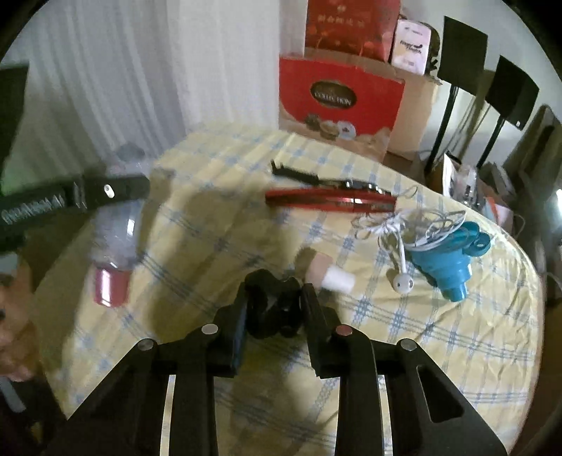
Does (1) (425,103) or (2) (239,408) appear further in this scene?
(1) (425,103)

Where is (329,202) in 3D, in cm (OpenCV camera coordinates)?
(4.2, -2.4, 16.7)

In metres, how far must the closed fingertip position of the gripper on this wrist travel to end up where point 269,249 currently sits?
0.037

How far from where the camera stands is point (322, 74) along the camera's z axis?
1.238 feet

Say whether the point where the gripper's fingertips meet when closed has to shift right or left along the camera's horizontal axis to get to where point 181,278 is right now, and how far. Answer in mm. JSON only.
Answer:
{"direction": "left", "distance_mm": 69}

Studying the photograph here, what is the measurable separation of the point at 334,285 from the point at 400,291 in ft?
0.171

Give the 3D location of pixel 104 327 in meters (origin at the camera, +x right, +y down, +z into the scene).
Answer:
(-0.132, 0.073, 0.115)

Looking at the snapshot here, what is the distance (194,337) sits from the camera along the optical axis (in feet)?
0.226

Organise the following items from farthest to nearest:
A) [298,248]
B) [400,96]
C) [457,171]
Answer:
[457,171] > [400,96] > [298,248]

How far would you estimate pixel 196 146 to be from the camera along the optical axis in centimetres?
24.6

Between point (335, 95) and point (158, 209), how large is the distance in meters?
0.439

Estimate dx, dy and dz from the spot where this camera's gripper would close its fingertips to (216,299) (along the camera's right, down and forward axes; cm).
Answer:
(-4.0, 0.8, 0.6)

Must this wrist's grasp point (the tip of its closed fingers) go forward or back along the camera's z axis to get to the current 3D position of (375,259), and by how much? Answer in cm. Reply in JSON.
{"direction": "forward", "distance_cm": 2.0}

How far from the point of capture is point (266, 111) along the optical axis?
1.375 ft

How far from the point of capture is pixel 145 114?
0.275 metres

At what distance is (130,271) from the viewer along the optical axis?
14.4 centimetres

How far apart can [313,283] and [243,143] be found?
187mm

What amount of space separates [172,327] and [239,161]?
0.566 ft

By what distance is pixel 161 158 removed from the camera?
23.8 centimetres

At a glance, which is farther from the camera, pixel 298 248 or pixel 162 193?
pixel 162 193

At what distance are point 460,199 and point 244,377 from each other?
0.554m

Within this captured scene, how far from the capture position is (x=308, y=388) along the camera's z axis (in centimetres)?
10.0

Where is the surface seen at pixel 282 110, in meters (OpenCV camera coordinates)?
(0.018, -0.320, 0.503)

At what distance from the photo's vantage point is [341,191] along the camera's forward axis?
0.168 m

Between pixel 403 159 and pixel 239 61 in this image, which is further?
pixel 403 159

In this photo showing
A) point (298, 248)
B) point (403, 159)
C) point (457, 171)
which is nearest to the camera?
point (298, 248)

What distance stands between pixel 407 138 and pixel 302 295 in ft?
1.872
